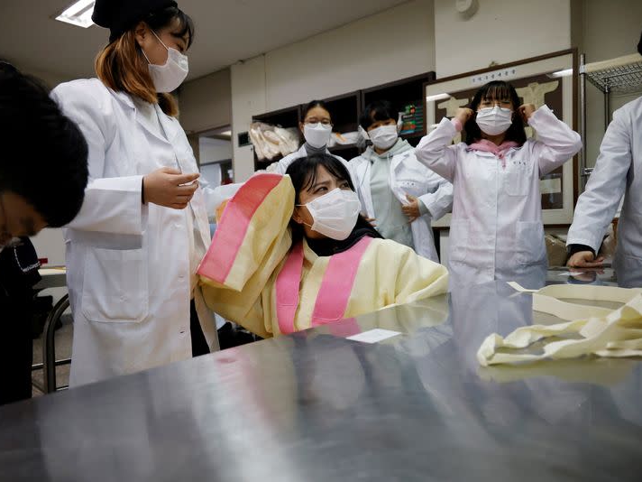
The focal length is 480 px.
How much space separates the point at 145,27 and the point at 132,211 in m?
0.55

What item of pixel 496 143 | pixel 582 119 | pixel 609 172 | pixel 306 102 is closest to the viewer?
pixel 609 172

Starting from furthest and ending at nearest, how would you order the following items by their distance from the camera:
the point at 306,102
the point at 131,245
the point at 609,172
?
1. the point at 306,102
2. the point at 609,172
3. the point at 131,245

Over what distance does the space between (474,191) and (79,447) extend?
1.96m

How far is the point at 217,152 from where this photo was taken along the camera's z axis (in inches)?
384

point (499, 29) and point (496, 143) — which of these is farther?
point (499, 29)

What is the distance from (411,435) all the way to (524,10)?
11.5 ft

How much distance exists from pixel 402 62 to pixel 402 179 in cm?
174

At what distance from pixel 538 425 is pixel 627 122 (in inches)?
70.9

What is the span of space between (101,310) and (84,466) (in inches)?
30.7

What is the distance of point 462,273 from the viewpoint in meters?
2.10

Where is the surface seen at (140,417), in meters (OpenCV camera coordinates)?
(-0.17, 0.17, 0.45)

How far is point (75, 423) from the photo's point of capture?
17.2 inches

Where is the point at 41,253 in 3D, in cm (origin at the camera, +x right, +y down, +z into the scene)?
(-302, 13, 508)

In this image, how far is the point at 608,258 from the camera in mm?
2379

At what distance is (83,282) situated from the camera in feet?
3.60

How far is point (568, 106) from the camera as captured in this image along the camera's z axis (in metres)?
2.95

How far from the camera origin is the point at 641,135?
1.79 metres

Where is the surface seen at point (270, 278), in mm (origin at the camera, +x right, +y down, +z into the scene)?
(-139, 102, 1294)

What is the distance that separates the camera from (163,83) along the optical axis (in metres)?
1.33

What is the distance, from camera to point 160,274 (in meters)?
1.14

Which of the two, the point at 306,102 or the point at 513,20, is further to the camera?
the point at 306,102

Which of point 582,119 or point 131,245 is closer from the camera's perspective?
point 131,245
